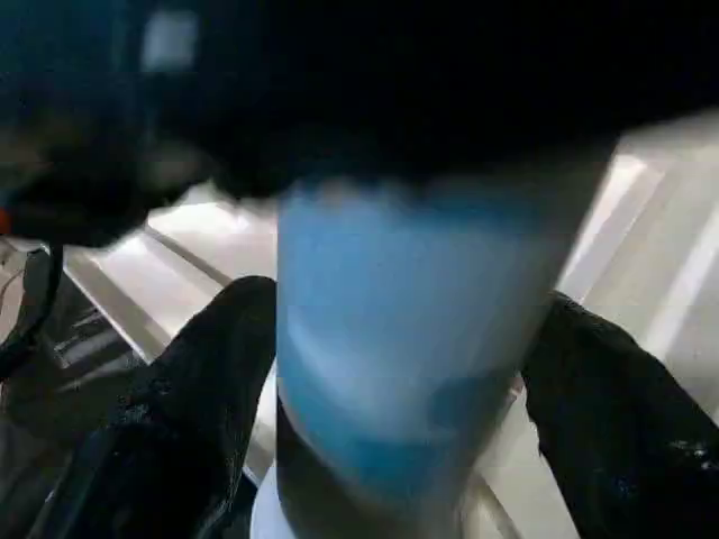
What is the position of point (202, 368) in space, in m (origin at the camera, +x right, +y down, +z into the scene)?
(-0.024, 0.015, 0.068)

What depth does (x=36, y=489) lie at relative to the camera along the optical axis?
250 millimetres

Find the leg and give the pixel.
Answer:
[416,358]

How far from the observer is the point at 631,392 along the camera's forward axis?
2.58 inches

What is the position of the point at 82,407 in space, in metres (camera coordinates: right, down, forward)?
(-0.178, 0.085, 0.281)

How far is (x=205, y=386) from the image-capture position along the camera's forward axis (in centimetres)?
6.6

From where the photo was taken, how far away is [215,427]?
6.3 cm

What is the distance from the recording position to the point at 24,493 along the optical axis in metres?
0.25

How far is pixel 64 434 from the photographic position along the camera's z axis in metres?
0.27

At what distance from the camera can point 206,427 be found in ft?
0.20

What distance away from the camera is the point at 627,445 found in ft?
0.20
